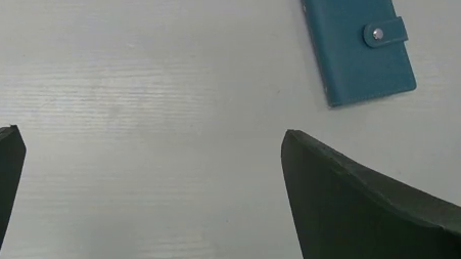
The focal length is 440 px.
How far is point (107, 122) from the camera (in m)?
0.36
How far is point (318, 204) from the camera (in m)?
0.11
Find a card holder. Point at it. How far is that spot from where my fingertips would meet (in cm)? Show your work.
Where the fingertips would meet: at (153, 136), depth ≈ 14.9 cm
Card holder: at (356, 41), depth ≈ 37.0 cm
Ahead = object depth - fingertip depth = 37.0 - 14.9 = 22.1 cm
Right of the fingertips ≈ 16.2 cm
Down from the fingertips ≈ -5.5 cm
Straight-line distance = √(ahead² + right² + down²) = √(22.1² + 16.2² + (-5.5)²) = 27.9 cm
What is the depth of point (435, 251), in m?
0.06
